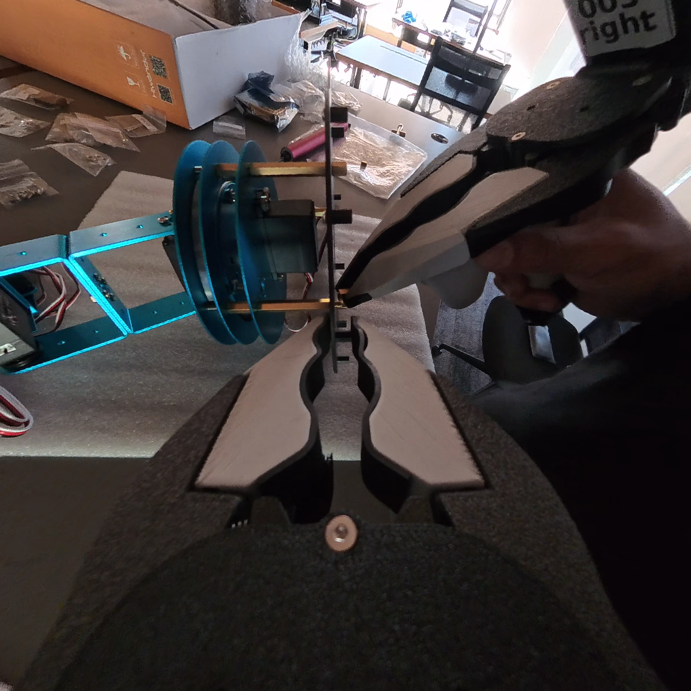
- farther item, the black plate near (x=330, y=231) vs the white foam sheet near (x=112, y=392): The white foam sheet
- depth of the black servo near (x=291, y=235): 16.8 centimetres
- additional distance the surface at (x=513, y=43) beyond the surface at (x=150, y=138): 400.8 centimetres
- 3D dist the surface at (x=54, y=428) to the black plate near (x=330, y=231): 19.7 centimetres
- the black servo near (x=291, y=235) ↔ the red screwdriver near (x=310, y=142) distance: 31.7 centimetres
- the surface at (x=54, y=70) / the white foam sheet near (x=112, y=392) distance: 46.7 centimetres
- the surface at (x=150, y=138) to the surface at (x=278, y=416) dist: 44.0 centimetres
- the red screwdriver near (x=310, y=142) depth from viewpoint: 39.9 centimetres
